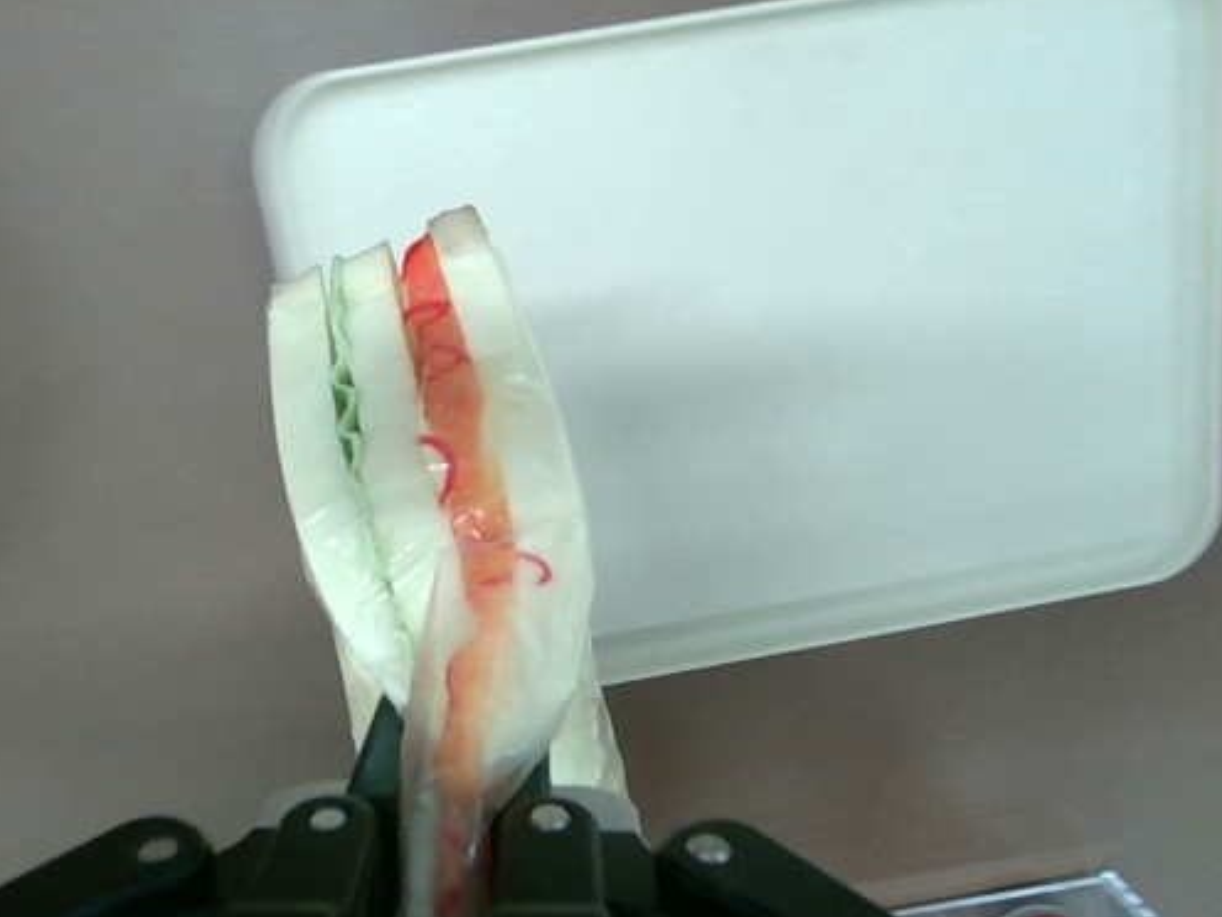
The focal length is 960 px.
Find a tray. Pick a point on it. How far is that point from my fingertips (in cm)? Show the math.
Where the fingertips would meet: pixel (467, 743), depth ≈ 16.3 cm
Tray: pixel (900, 304), depth ≈ 39.2 cm
Forward = object depth - fingertip depth = 39.2 - 16.3 = 22.9 cm
Right of the fingertips ≈ 16.1 cm
Down from the fingertips ≈ -10.7 cm
Straight-line distance = √(forward² + right² + down²) = √(22.9² + 16.1² + (-10.7)²) = 30.0 cm
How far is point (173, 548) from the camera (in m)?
0.399
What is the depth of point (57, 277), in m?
0.369
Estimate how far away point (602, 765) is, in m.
0.153
